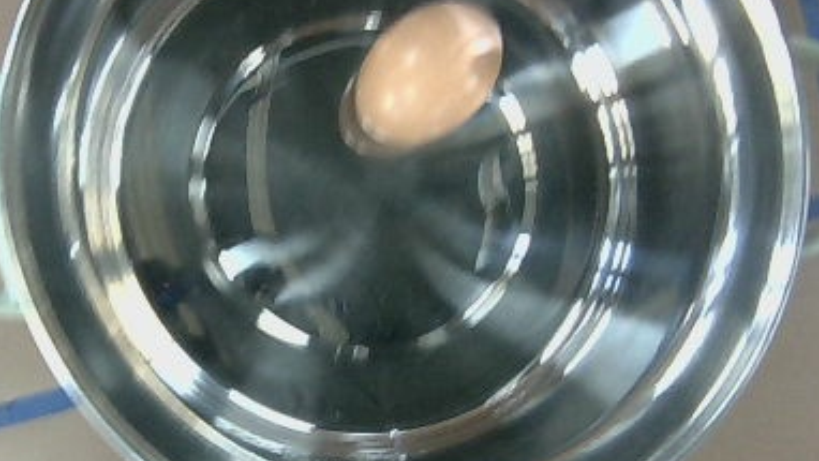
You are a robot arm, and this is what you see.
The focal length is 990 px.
The maximum extent of the egg at (432, 67) is roughly 2in.
The distance between the camera and the egg at (432, 67) comes out to 13in.
